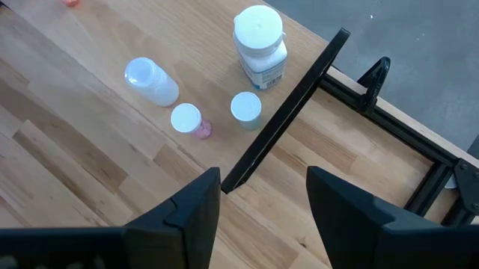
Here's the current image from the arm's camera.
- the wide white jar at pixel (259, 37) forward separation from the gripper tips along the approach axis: 113 mm.
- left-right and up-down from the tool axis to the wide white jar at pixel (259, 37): Right by 1 mm and up by 61 mm.
